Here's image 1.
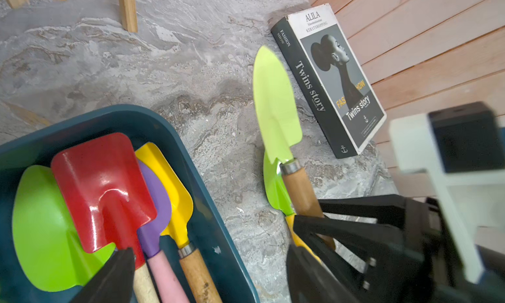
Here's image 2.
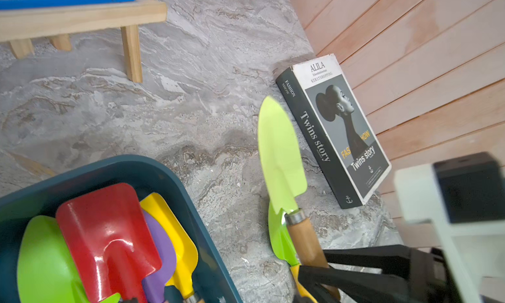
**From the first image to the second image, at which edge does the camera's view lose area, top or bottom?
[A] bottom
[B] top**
[A]

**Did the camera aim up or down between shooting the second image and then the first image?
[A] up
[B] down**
[B]

